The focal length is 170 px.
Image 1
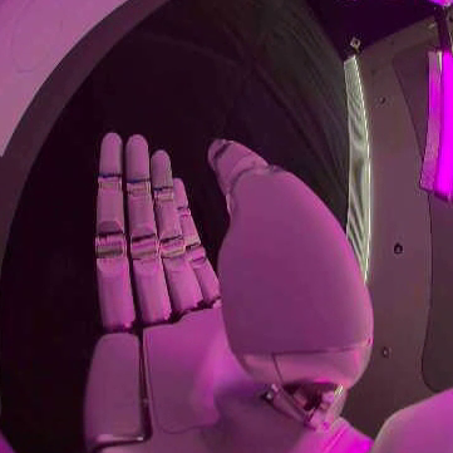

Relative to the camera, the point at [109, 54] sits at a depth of 0.6 ft.
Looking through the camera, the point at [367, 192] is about 4.6 ft away.
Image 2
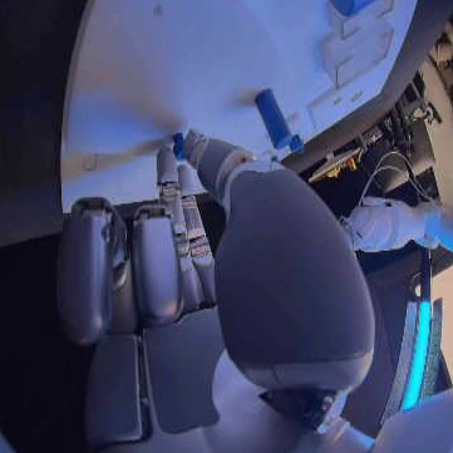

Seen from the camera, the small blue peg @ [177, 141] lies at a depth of 0.4 ft.
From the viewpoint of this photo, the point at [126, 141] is 0.4 ft away.
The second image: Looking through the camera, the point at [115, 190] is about 0.5 ft away.
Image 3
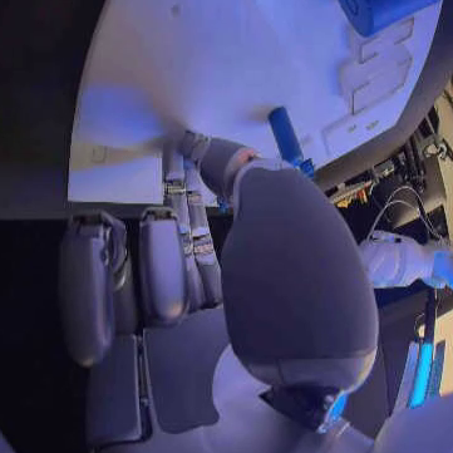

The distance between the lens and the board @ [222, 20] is 0.2 ft.
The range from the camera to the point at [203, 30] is 0.2 ft.
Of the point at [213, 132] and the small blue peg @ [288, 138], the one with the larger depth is the point at [213, 132].
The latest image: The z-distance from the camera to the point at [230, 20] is 0.2 ft.
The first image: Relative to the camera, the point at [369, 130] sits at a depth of 4.7 ft.
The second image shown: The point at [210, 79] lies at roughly 0.3 ft from the camera.
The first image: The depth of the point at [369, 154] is 4.6 ft.
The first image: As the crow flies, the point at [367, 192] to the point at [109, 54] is 6.8 ft.
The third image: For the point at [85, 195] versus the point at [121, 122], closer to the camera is the point at [121, 122].
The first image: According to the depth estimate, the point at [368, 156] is 4.7 ft from the camera.
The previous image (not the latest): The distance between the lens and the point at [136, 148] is 0.4 ft.
